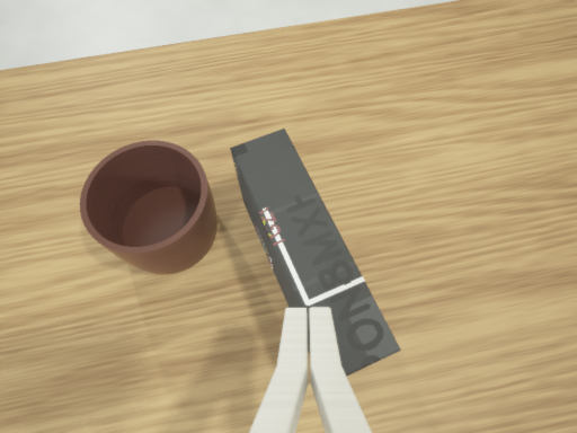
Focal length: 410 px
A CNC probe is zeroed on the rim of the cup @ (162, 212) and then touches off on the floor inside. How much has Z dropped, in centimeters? ~4.0cm.
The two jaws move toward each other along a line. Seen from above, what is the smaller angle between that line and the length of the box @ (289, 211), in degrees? ~66°.
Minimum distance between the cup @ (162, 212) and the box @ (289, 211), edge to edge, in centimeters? ~1.5cm.
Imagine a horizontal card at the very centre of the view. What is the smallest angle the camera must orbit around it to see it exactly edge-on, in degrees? ~66°.
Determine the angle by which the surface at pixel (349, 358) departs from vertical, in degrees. ~90°.
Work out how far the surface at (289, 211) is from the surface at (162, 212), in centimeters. ~9.5cm.
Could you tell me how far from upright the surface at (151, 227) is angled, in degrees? ~90°.
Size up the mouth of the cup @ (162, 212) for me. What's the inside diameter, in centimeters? ~5.5cm.
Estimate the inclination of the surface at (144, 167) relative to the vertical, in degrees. ~2°.
